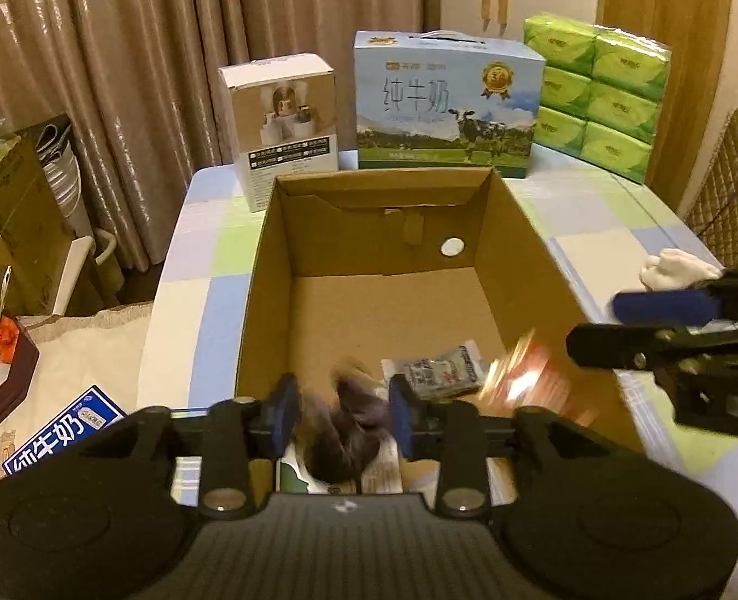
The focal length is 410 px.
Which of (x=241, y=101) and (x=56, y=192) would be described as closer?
(x=241, y=101)

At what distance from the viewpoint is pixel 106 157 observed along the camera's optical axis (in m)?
1.20

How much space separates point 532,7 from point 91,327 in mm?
1227

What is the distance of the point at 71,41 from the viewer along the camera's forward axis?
2.885 feet

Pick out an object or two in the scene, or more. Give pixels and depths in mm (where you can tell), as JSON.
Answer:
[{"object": "dark cloth", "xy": [349, 437]}, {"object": "cardboard box", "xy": [526, 243], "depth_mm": 317}]

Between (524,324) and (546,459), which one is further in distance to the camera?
(524,324)

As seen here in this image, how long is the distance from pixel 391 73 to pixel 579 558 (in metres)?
0.57

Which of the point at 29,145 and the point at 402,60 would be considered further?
the point at 29,145

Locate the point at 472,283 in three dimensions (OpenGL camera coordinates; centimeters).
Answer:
(11.4, 1.8, -44.1)

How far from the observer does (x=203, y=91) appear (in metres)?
1.19

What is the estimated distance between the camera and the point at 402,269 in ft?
1.47

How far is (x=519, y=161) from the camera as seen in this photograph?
1.921 feet

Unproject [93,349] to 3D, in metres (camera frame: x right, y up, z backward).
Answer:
(-0.562, -0.108, -0.699)

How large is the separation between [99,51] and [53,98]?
0.27 meters

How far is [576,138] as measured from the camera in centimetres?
64.2

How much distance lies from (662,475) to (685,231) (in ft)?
2.23

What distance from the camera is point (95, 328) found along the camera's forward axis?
0.74m

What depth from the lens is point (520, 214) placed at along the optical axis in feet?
1.06
